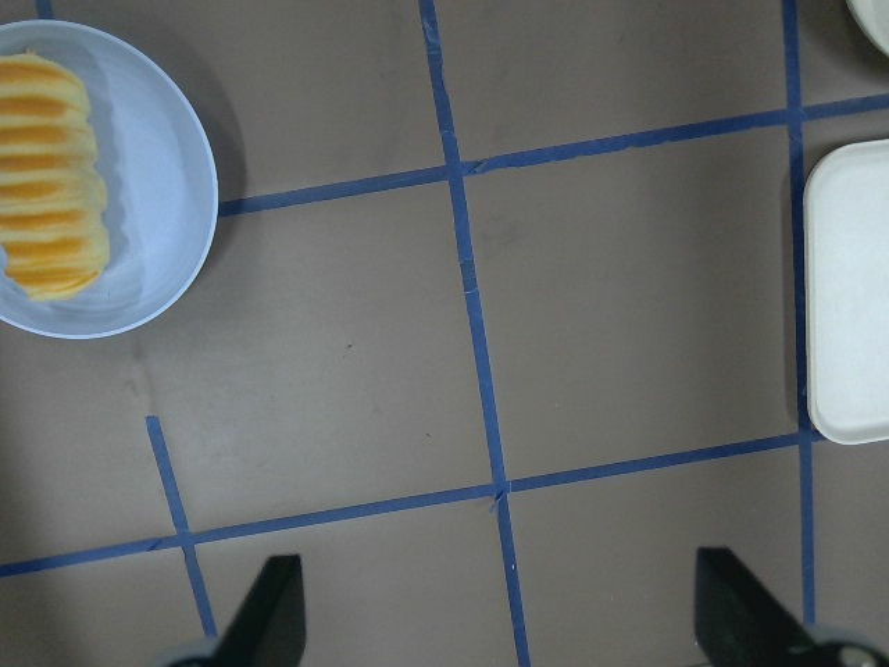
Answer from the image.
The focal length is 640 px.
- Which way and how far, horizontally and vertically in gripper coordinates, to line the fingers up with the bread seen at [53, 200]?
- 0.256 meters left; 0.118 meters up
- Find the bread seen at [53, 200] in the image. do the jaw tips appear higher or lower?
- lower
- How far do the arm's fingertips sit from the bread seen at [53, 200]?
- about 0.375 meters
